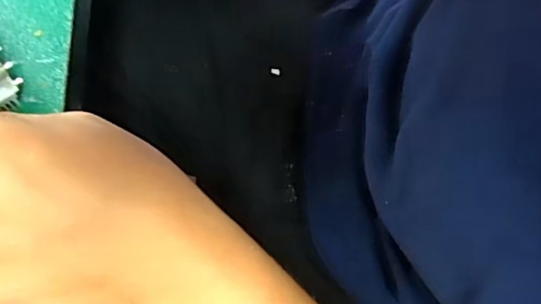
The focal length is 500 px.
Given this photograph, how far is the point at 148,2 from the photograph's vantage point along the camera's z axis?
0.456 m

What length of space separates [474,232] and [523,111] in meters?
0.066

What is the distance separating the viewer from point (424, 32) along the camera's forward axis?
334 mm

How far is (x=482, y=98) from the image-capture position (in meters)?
0.280

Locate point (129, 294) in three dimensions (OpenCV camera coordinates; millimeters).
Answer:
(-53, 54, 182)

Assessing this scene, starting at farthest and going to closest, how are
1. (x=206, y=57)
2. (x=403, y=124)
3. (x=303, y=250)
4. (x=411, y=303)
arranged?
(x=206, y=57), (x=303, y=250), (x=411, y=303), (x=403, y=124)

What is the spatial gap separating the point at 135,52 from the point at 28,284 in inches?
11.77

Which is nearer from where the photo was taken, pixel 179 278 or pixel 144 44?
pixel 179 278

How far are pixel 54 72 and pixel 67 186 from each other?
0.281ft

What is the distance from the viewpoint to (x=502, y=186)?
0.858ft

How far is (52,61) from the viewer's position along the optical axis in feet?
0.768

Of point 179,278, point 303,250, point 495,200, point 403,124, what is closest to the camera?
point 179,278

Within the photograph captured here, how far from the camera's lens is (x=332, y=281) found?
0.384 meters

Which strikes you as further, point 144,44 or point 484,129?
point 144,44

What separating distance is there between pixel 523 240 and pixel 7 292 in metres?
0.232

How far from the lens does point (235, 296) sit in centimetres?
18.3

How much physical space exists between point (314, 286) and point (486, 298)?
0.490ft

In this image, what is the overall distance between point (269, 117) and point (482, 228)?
0.219 m

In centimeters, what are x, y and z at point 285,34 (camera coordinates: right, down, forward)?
(1.2, -10.0, 44.3)

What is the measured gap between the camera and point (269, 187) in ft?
1.403

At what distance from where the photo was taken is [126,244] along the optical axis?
17.6 centimetres

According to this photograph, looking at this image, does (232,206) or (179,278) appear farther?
(232,206)

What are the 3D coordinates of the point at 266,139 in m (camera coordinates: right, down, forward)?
(-0.004, -0.010, 0.437)
